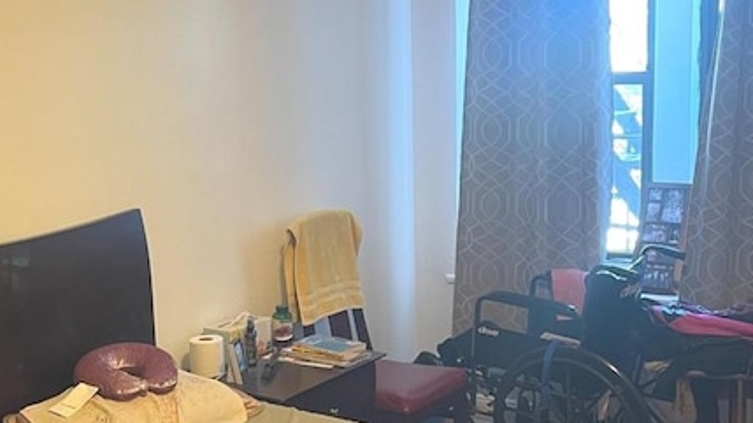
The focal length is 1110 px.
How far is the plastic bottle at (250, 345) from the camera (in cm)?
366.8
